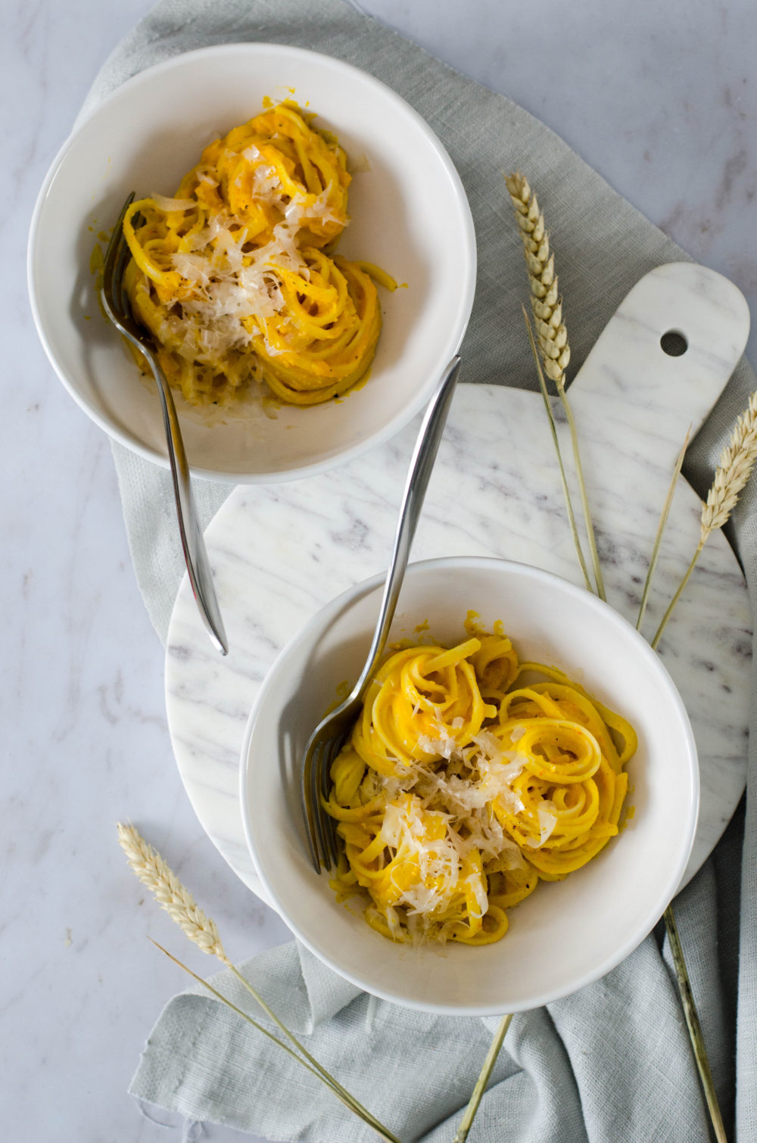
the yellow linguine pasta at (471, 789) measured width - 12 cm
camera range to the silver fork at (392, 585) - 47 cm
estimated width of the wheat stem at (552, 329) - 1 cm
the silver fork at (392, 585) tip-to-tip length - 20 cm
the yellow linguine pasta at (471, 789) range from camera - 49 cm
